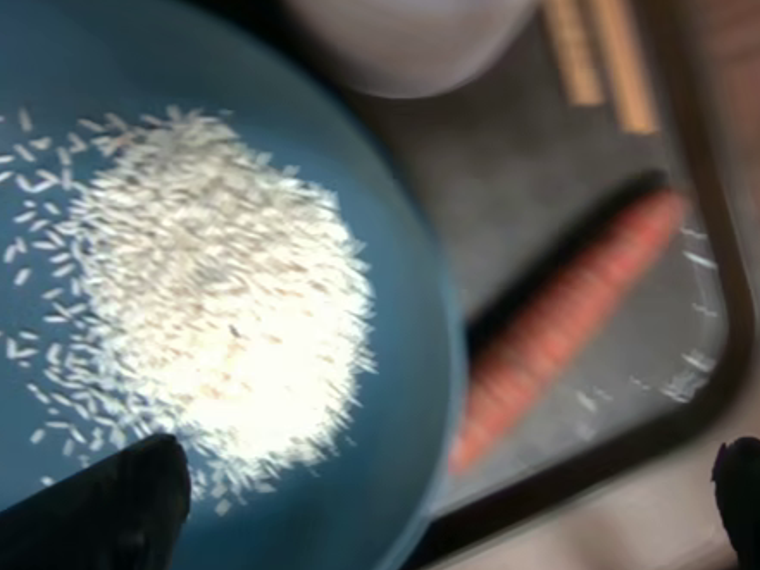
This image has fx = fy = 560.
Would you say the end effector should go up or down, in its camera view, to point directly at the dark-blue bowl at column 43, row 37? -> Up
